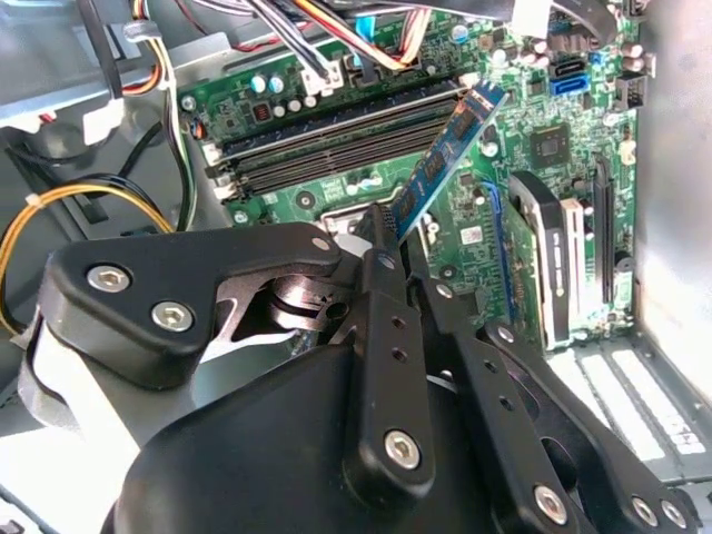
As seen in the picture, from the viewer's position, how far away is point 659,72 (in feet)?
0.716

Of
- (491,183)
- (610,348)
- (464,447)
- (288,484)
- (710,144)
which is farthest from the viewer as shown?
(610,348)

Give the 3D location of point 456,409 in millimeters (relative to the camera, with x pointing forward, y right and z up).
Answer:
(89, 21, -30)

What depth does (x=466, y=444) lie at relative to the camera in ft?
0.267

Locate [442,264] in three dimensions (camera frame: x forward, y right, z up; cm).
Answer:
(29.5, 5.8, 0.0)

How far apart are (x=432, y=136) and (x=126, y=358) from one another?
8.38 inches

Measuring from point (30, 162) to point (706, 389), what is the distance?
0.426 m

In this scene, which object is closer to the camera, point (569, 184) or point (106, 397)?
point (106, 397)

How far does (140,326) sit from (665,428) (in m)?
0.299

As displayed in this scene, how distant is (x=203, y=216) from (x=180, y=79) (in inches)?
3.41

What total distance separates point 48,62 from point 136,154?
118mm

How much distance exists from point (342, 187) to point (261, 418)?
0.214 meters

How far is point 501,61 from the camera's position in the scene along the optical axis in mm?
227

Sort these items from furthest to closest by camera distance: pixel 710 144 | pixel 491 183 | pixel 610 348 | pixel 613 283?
pixel 610 348 > pixel 613 283 > pixel 491 183 > pixel 710 144

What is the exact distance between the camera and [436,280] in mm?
134

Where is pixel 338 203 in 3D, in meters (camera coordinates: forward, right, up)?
(0.275, -0.010, 0.038)

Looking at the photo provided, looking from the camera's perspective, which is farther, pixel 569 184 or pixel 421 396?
pixel 569 184

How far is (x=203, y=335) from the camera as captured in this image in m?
0.074

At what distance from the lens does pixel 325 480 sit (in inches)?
2.49

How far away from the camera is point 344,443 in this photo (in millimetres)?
69

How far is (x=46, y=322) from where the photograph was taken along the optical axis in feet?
0.239

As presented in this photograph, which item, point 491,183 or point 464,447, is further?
point 491,183

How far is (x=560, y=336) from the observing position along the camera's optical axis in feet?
0.767
